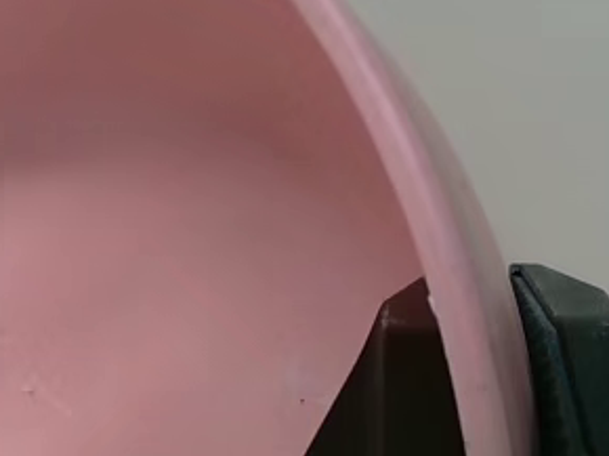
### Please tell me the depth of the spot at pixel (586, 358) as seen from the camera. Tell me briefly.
About 2.6 in.

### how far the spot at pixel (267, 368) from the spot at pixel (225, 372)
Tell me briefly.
Around 0.3 in.

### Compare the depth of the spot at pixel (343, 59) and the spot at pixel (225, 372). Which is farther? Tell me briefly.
The spot at pixel (225, 372), it's more distant.

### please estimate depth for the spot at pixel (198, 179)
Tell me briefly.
5.0 in or so.

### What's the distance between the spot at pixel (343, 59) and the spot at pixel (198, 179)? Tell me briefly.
approx 2.3 in

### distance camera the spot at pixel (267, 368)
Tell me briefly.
I'd say 4.8 in.

